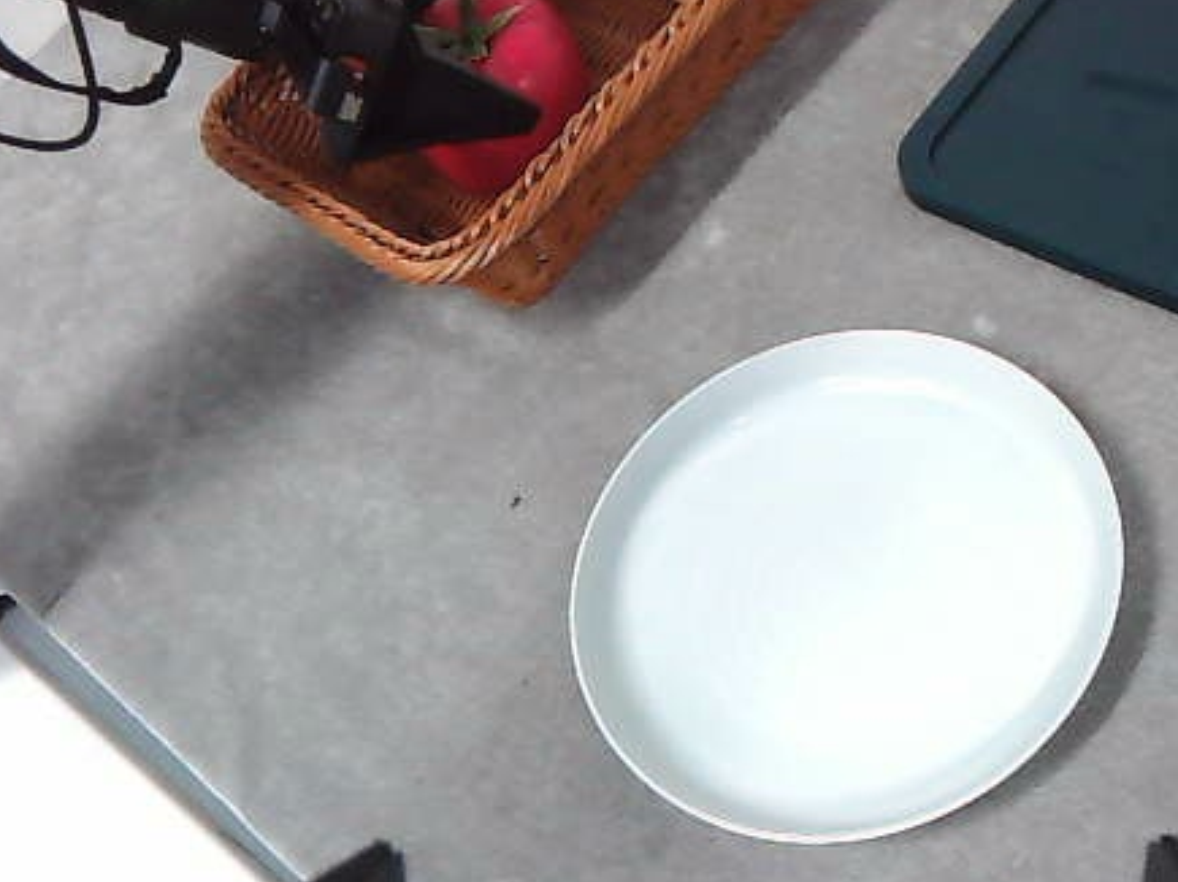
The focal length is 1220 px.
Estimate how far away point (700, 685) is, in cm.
41.1
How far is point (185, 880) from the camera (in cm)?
44.3
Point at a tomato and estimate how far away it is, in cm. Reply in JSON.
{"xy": [515, 36], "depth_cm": 47.5}
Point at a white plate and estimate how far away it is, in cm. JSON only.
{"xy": [846, 577], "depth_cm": 41.3}
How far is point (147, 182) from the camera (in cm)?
62.7
